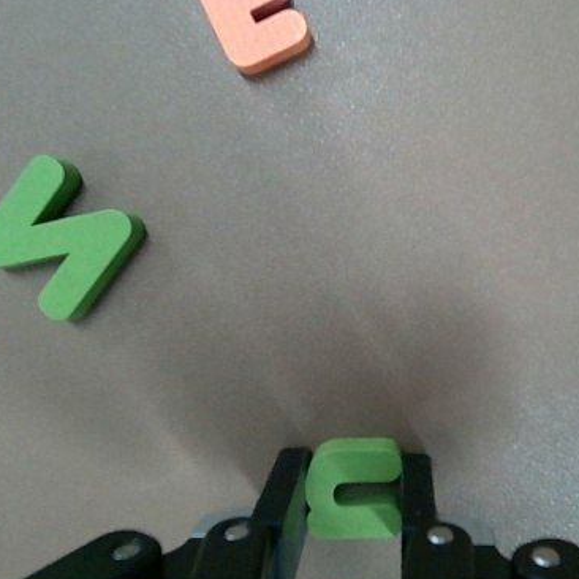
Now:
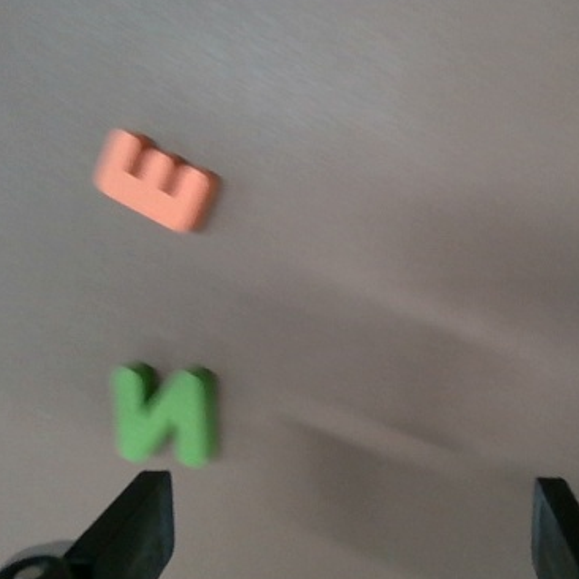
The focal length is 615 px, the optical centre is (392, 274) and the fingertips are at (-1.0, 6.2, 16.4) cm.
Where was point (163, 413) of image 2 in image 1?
[62, 240]
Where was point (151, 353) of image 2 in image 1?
[93, 164]
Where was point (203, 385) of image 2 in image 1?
[131, 238]
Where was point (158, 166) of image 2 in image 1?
out of view
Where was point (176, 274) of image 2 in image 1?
[191, 106]
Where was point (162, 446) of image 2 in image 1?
[27, 268]
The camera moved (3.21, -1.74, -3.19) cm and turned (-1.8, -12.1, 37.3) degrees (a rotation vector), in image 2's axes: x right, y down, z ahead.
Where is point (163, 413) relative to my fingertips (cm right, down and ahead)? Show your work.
In image 1: (62, 240)
Lens distortion: small
Corrected for the turn = (62, 240) rotated by (1.8, 12.1, -37.3) degrees = (243, 377)
Shift in x = 243 - 163 = 80 px
Pixels from centre = 243 - 392 = -149 px
Depth = (focal length * move right - pixels from centre * move ahead) / shift = (615 * 3.21 - (-149) * (-3.19)) / 80 = (1974.15 - 475.31) / 80 = 1498.84 / 80 = 18.7 cm
Right of the camera = (x - centre x) * depth / focal length = (163 - 392) * 18.7 / 615 = -7.0 cm
Down from the camera = (y - centre y) * depth / focal length = (413 - 274) * 18.7 / 615 = 4.2 cm
Offset = (right, down, depth) - fingertips = (-7.0, 4.2, 18.7) - (-1.0, 6.2, 16.4) = (-6.0, -2.0, 2.3) cm
Between the fingers? no
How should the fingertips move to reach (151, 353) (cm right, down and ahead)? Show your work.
In image 1: (93, 164)
Lens distortion: small
Corrected for the turn = (93, 164) rotated by (1.8, 12.1, -37.3) degrees = (222, 304)
Shift in x = 222 - 151 = 71 px
Pixels from centre = 222 - 392 = -170 px
Depth = (focal length * move right - pixels from centre * move ahead) / shift = (615 * 3.21 - (-170) * (-3.19)) / 71 = (1974.15 - 542.3) / 71 = 1431.85 / 71 = 20.2 cm
Right of the camera = (x - centre x) * depth / focal length = (151 - 392) * 20.2 / 615 = -7.9 cm
Down from the camera = (y - centre y) * depth / focal length = (353 - 274) * 20.2 / 615 = 2.6 cm
Offset = (right, down, depth) - fingertips = (-7.9, 2.6, 20.2) - (-1.0, 6.2, 16.4) = (-6.9, -3.6, 3.8) cm
Between the fingers? no
